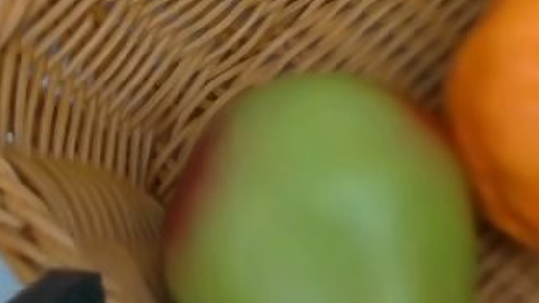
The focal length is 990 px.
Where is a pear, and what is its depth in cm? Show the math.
Location: (320, 246)
Edges: (164, 266), (474, 259)
Size in the image = √((474 − 164)² + (266 − 259)²) = 310 px
Real size ≈ 6.7 cm
Distance from the camera = focal length × real size / size in the image = 990 × 6.7 / 310 = 21.4 cm
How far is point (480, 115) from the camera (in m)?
0.220
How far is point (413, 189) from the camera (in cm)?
21.0
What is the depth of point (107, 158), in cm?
25.2
